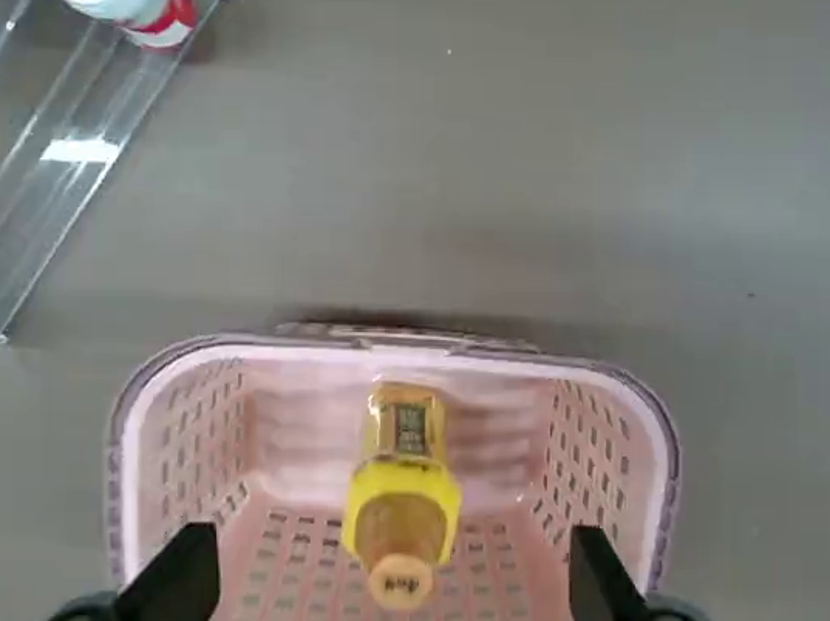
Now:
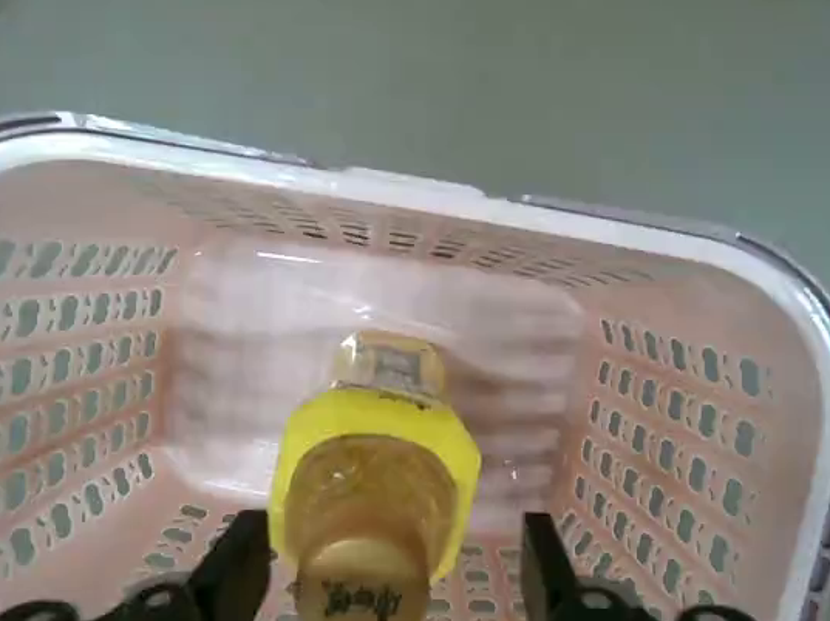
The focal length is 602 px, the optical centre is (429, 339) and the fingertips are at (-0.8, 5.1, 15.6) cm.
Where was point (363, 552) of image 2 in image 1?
[399, 561]
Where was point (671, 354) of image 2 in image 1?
[590, 403]
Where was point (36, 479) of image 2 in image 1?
[192, 513]
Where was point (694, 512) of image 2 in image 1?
[604, 507]
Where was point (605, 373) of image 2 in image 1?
[556, 403]
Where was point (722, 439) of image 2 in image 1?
[615, 462]
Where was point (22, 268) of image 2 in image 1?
[181, 396]
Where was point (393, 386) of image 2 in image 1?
[407, 452]
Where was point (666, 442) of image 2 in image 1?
[590, 459]
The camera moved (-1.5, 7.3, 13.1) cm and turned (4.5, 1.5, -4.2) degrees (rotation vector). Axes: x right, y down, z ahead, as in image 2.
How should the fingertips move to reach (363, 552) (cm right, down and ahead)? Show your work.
Same point in image 1: (399, 561)
Lens distortion: small
Without the rotation = (399, 561) rotated by (-4.5, -1.5, 4.2) degrees = (363, 613)
Parallax in y = 613 − 552 = 61 px
Pixels from centre = 613 − 339 = 274 px
Depth = (focal length × move down − pixels from centre × move ahead) ÷ parallax = (602 × 7.3 − 274 × 13.1) ÷ 61 = (4394.6 − 3589.4) ÷ 61 = 805.2 ÷ 61 = 13.2 cm
Right of the camera = (x − centre x) × depth ÷ focal length = (363 − 429) × 13.2 ÷ 602 = -1.4 cm
Down from the camera = (y − centre y) × depth ÷ focal length = (552 − 339) × 13.2 ÷ 602 = 4.7 cm
Offset = (right, down, depth) − fingertips = (-1.4, 4.7, 13.2) − (-0.8, 5.1, 15.6) = (-0.6, -0.4, -2.4) cm
Between the fingers? yes
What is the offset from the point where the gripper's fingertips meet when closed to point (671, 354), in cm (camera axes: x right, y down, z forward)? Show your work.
Same point in image 1: (590, 403)
Lens distortion: small
Without the rotation = (590, 403) rotated by (-4.5, -1.5, 4.2) degrees = (568, 462)
Parallax in y = 462 − 354 = 108 px
Pixels from centre = 462 − 339 = 123 px
Depth = (focal length × move down − pixels from centre × move ahead) ÷ parallax = (602 × 7.3 − 123 × 13.1) ÷ 108 = (4394.6 − 1611.3) ÷ 108 = 2783.3 ÷ 108 = 25.8 cm
Right of the camera = (x − centre x) × depth ÷ focal length = (671 − 429) × 25.8 ÷ 602 = 10.4 cm
Down from the camera = (y − centre y) × depth ÷ focal length = (354 − 339) × 25.8 ÷ 602 = 0.6 cm
Offset = (right, down, depth) − fingertips = (10.4, 0.6, 25.8) − (-0.8, 5.1, 15.6) = (11.2, -4.5, 10.2) cm
Between the fingers? no
